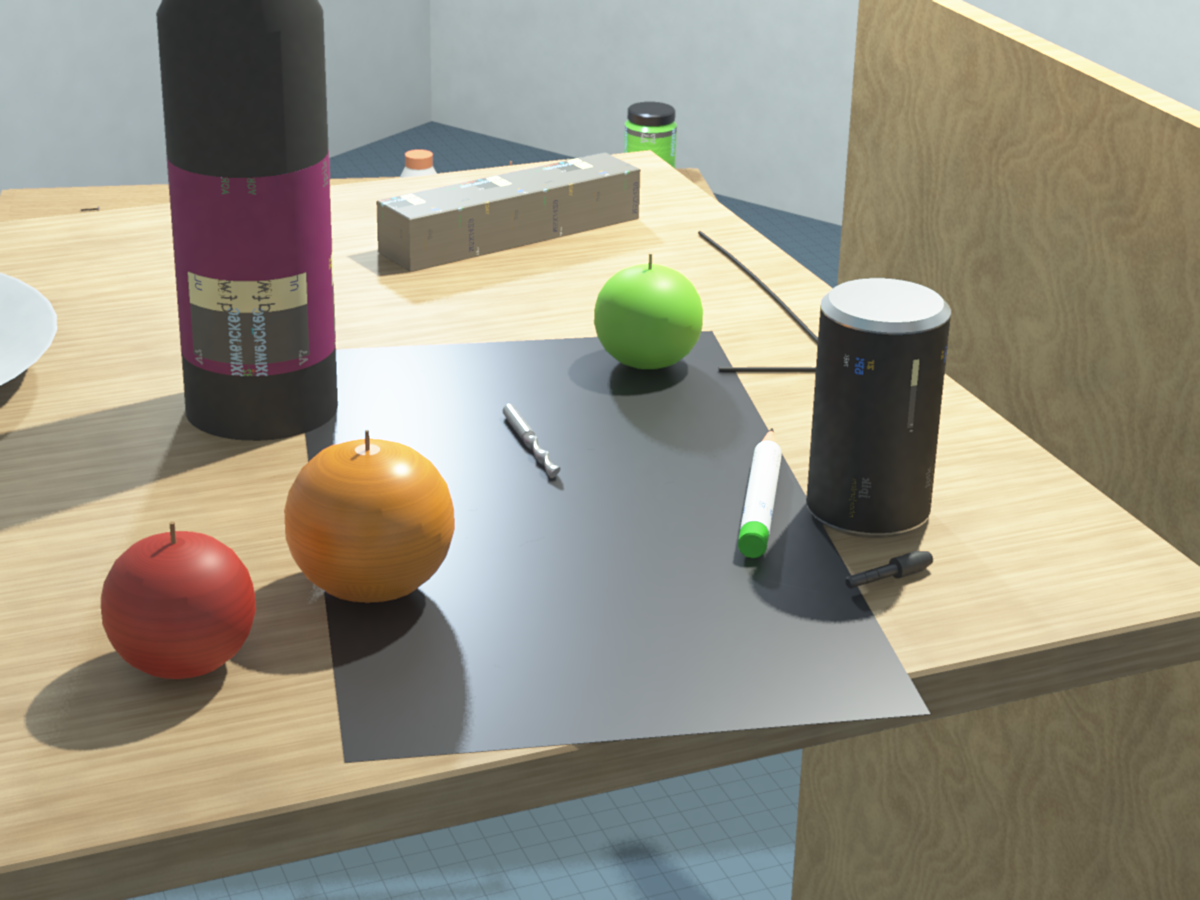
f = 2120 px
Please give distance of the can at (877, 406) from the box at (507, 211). The segment joining the can at (877, 406) and the box at (507, 211) has a length of 18.2 inches.
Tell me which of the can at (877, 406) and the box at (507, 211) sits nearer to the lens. Checking the can at (877, 406) against the box at (507, 211), the one with less depth is the can.
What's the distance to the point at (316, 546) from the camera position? In camera coordinates, the point at (316, 546) has a depth of 39.2 inches.
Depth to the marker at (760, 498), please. From where the picture was taken, the marker at (760, 498) is about 43.6 inches away.
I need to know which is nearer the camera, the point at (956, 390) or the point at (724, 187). Looking at the point at (956, 390) and the point at (724, 187), what sits nearer the lens is the point at (956, 390).
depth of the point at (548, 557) The estimated depth of the point at (548, 557) from the camera is 42.4 inches.
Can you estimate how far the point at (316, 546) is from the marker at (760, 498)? A string stretched from the marker at (760, 498) to the point at (316, 546) would measure 9.7 inches.
